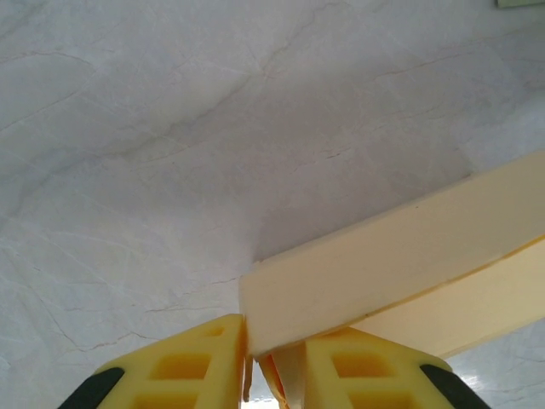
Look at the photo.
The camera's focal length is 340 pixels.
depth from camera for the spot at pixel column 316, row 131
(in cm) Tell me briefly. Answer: The spot at pixel column 316, row 131 sits 21.9 cm from the camera.
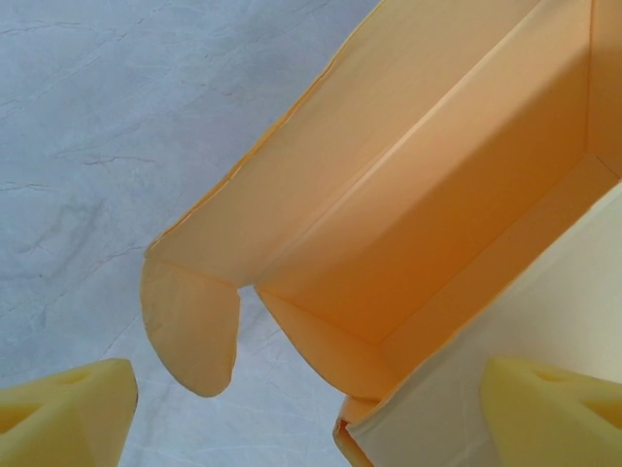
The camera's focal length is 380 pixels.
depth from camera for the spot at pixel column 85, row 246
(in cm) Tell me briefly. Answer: The spot at pixel column 85, row 246 sits 23.9 cm from the camera.
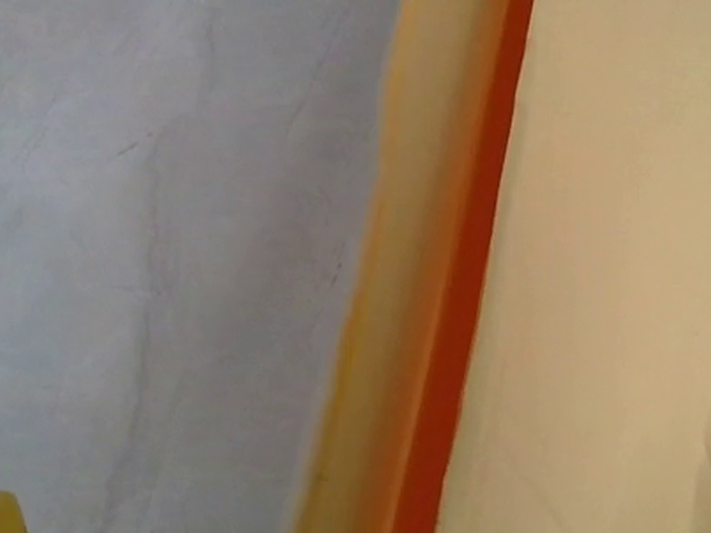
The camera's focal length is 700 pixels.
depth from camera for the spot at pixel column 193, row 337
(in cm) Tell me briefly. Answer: The spot at pixel column 193, row 337 sits 24.7 cm from the camera.
